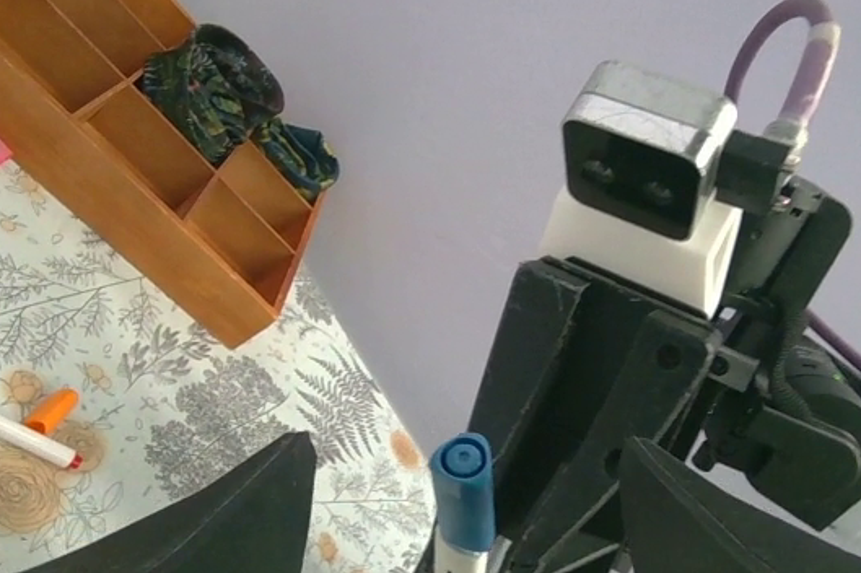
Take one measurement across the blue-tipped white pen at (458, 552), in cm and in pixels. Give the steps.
Real size ≈ 1.2 cm
Opposite edges: (436, 552), (489, 552)
Size in the image = 489 - 436 = 53 px
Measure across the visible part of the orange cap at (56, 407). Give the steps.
Real size ≈ 2.8 cm
Opposite edges: (34, 430), (73, 391)
Size in the image = sqrt((73 - 34)^2 + (430 - 391)^2) = 55 px
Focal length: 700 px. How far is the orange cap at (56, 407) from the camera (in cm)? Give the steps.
Depth = focal length * real size / size in the image = 700 * 2.8 / 55 = 35.6 cm
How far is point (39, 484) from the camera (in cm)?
33.4
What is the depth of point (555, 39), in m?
0.645
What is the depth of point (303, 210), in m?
0.621
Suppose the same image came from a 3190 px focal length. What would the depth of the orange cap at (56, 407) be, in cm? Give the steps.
Depth = focal length * real size / size in the image = 3190 * 2.8 / 55 = 162.4 cm
